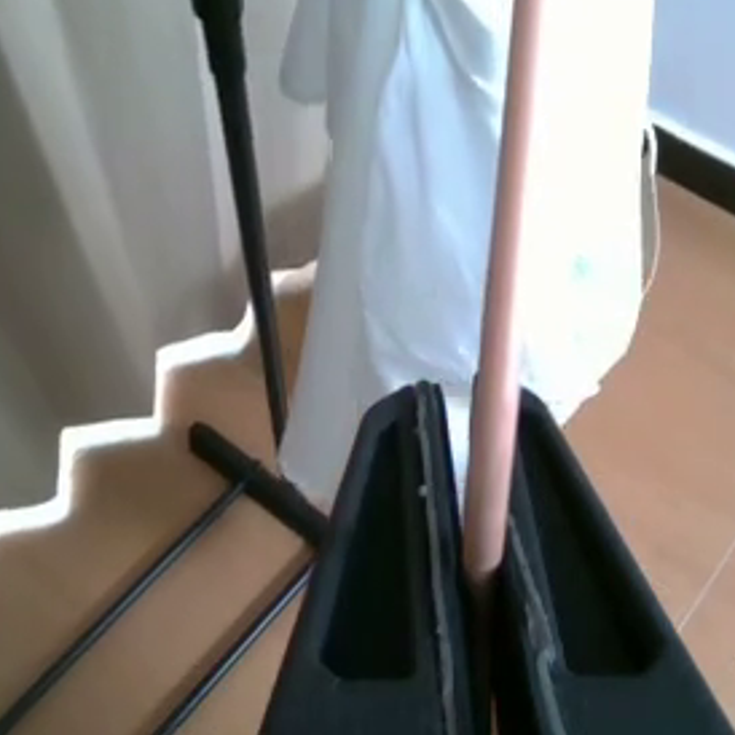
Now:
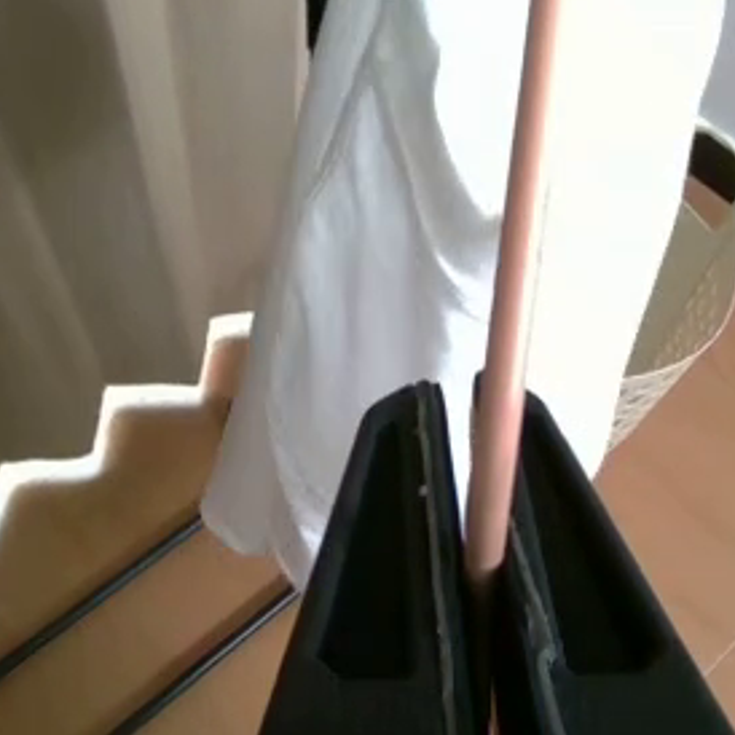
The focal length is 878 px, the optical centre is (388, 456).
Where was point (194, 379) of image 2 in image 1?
[150, 411]
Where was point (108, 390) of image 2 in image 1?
[64, 432]
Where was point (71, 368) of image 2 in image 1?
[21, 414]
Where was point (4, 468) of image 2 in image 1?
out of view
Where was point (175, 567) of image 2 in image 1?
[159, 596]
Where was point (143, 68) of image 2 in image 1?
[51, 113]
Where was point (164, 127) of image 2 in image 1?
[81, 167]
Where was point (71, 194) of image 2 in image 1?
out of view
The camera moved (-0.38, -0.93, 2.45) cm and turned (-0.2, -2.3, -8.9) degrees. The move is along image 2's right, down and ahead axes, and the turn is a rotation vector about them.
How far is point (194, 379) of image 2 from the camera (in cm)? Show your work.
In image 1: (150, 411)
Lens distortion: small
Without the rotation = (150, 411) rotated by (0.2, 2.3, 8.9) degrees = (197, 375)
Disparity in y = 375 − 379 = -4 px, too small to triangulate
Estimated depth ≈ 134.9 cm
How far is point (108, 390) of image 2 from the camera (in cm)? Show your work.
In image 1: (64, 432)
Lens distortion: small
Without the rotation = (64, 432) rotated by (0.2, 2.3, 8.9) degrees = (111, 383)
Disparity in y = 383 − 390 = -7 px, too small to triangulate
Estimated depth ≈ 132.1 cm
